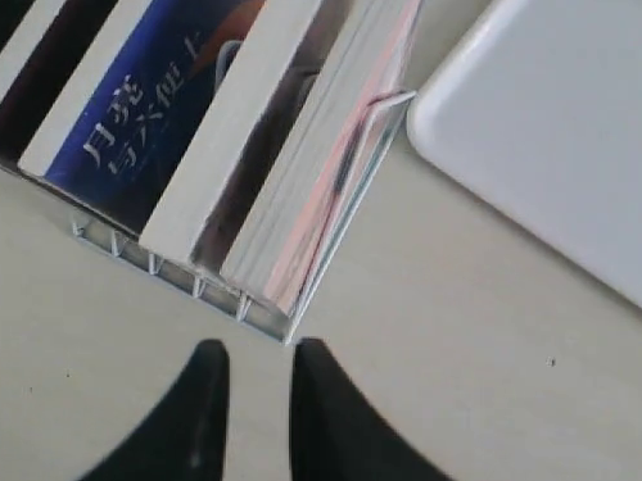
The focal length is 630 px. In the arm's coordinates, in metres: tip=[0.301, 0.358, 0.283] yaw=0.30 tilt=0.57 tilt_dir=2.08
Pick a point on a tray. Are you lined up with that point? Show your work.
Tray: at (577, 104)
Going straight down, the gripper lands at: (315, 359)
Offset right in the picture ≈ 0.171 m
Offset up in the picture ≈ 0.167 m
Picture right, in the arm's axes = (cos(yaw), sin(yaw)) = (cos(0.30), sin(0.30)) = (0.955, 0.296)
Picture up, in the arm's axes = (-sin(yaw), cos(yaw)) = (-0.296, 0.955)
Move = offset right × picture right + offset up × picture up = 0.171 × (0.955, 0.296) + 0.167 × (-0.296, 0.955) = (0.114, 0.210) m
Goal = tip + move = (0.301, 0.358) + (0.114, 0.210) = (0.415, 0.568) m
Length of the move = √(0.114² + 0.210²) = 0.239 m
Lined up (within 0.02 m)? 0.239 ≥ 0.02, so no
